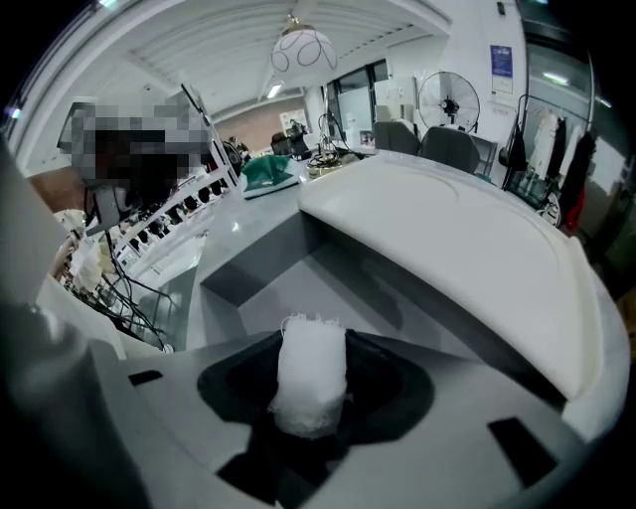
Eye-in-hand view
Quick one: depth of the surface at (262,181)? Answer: Approximately 353 mm
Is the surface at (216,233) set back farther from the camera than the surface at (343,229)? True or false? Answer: True
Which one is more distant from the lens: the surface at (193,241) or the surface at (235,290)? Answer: The surface at (193,241)
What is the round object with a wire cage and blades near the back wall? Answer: It is a fan.
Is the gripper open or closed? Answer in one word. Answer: Closed
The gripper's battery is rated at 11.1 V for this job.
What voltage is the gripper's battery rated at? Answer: The gripper's battery is rated at 11.1 V.
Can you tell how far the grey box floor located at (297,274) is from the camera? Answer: Approximately 158 mm
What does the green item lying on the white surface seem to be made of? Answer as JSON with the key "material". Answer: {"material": "fabric"}
